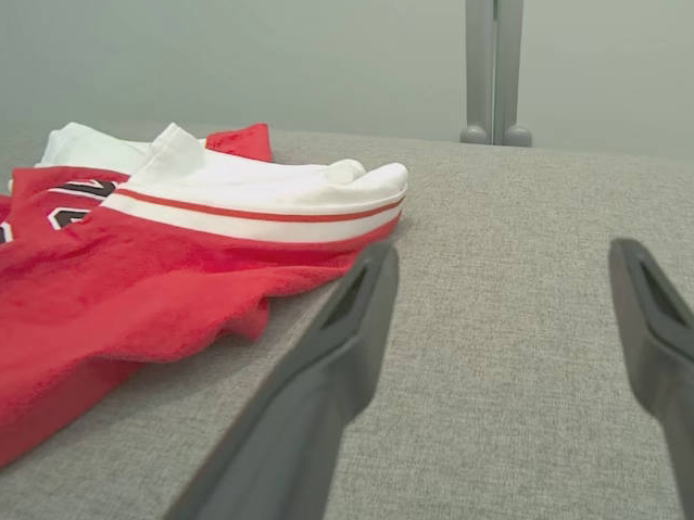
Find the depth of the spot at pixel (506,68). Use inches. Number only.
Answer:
24.6
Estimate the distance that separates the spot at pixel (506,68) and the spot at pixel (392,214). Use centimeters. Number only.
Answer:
42.9
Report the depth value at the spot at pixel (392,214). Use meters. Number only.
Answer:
0.291
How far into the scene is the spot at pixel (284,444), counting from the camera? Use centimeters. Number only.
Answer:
7.4
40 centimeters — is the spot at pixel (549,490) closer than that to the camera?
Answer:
yep
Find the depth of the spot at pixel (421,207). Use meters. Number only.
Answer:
0.327
